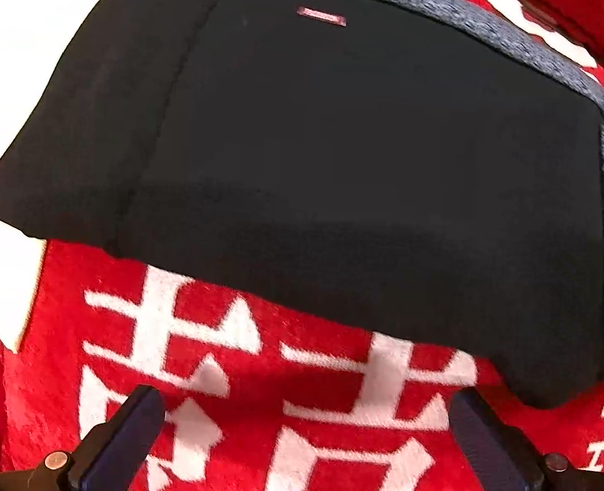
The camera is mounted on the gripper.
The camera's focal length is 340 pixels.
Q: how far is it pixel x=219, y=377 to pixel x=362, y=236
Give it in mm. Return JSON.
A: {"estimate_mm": 88}
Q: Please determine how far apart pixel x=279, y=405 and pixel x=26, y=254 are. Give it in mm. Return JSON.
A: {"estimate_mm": 161}
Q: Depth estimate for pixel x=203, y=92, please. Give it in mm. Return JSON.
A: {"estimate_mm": 134}
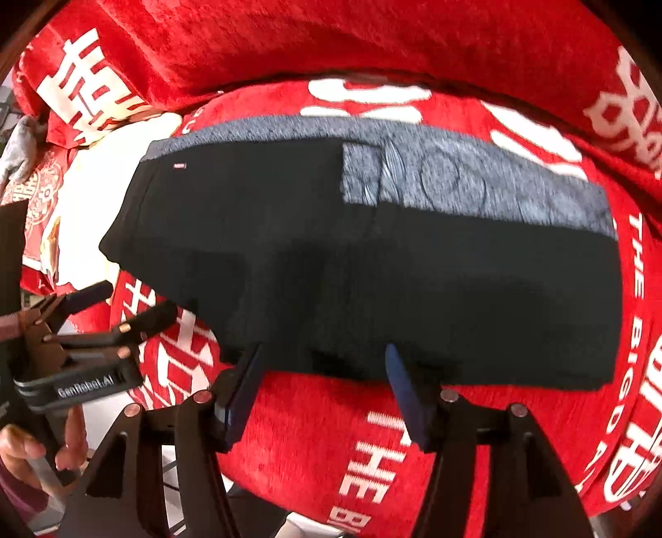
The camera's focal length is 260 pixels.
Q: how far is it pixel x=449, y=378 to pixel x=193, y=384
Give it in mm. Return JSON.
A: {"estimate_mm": 237}
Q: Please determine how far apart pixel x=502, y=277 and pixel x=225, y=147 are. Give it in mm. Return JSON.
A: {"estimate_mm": 262}
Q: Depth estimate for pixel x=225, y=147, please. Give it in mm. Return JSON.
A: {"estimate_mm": 215}
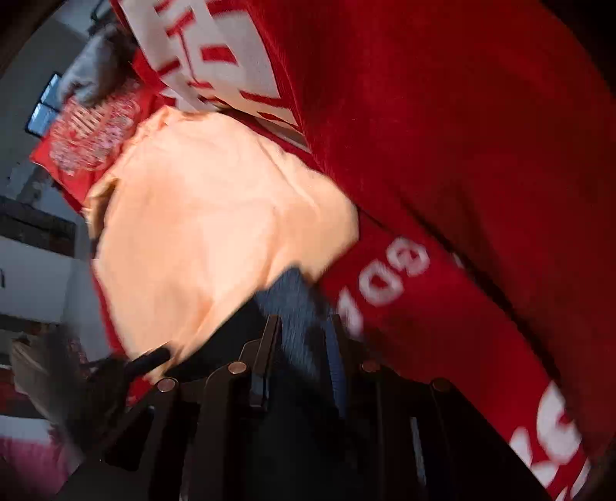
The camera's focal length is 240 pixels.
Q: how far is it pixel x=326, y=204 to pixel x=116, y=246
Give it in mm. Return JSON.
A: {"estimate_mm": 356}
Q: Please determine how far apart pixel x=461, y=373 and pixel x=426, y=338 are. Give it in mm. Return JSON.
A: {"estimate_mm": 42}
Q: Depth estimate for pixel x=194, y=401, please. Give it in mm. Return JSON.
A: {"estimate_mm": 68}
